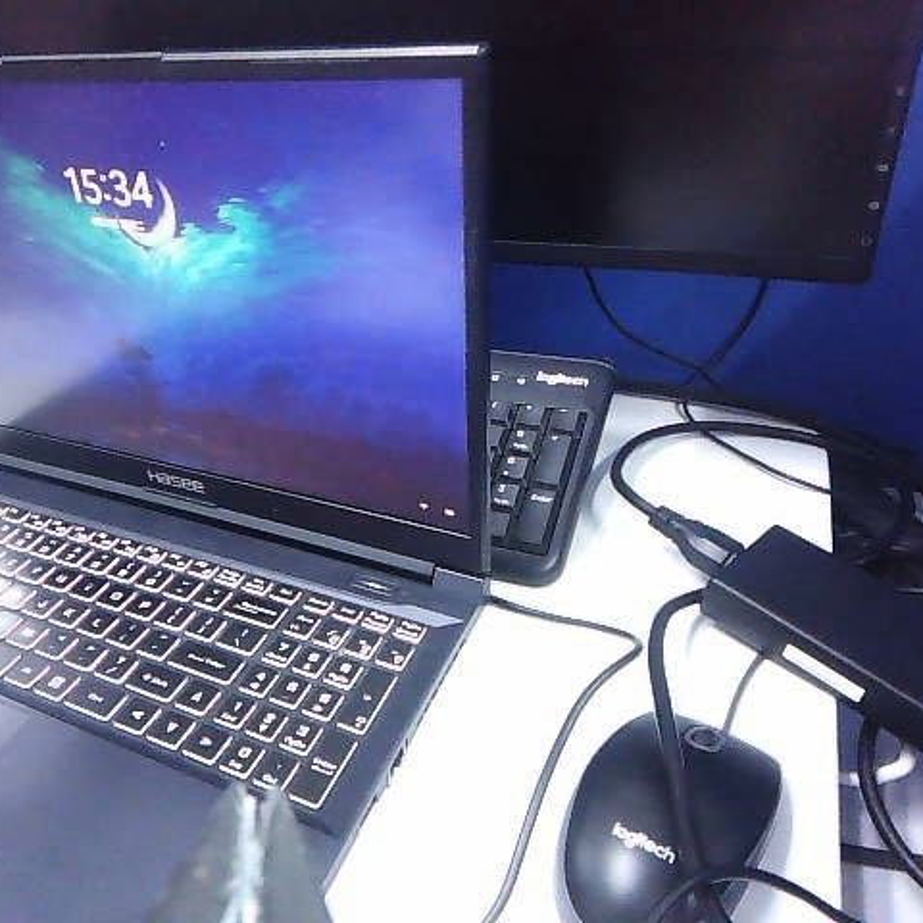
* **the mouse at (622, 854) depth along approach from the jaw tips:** 11.3 cm
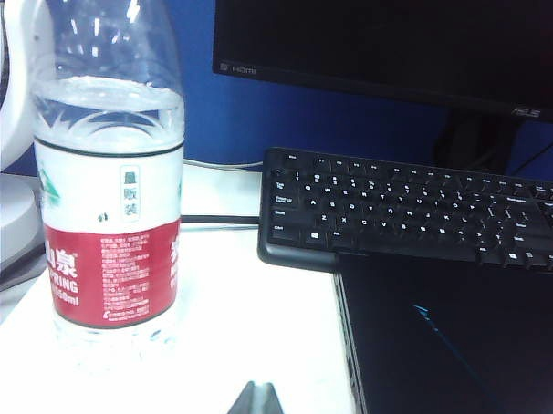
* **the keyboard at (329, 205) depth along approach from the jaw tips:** 28.1 cm
